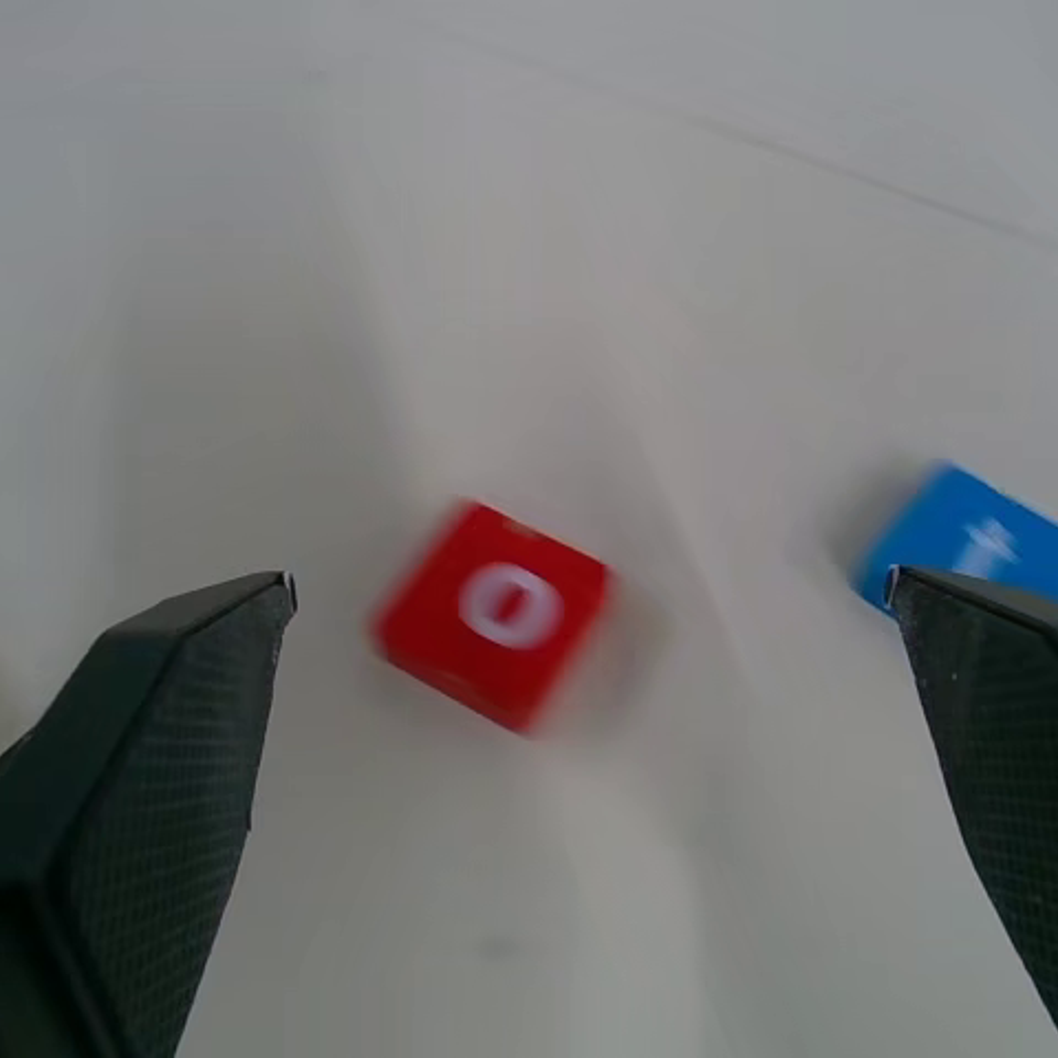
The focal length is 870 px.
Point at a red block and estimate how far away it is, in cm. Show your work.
Pixel: (488, 622)
Edge pixels: (444, 691), (537, 531)
Apparent size = √((537 - 444)² + (691 - 531)²) = 185 px
Physical size ≈ 3.1 cm
Distance = focal length · physical size / apparent size = 870 · 3.1 / 185 = 14.6 cm
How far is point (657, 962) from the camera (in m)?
0.128
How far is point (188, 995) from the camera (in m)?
0.074
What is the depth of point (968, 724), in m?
0.086
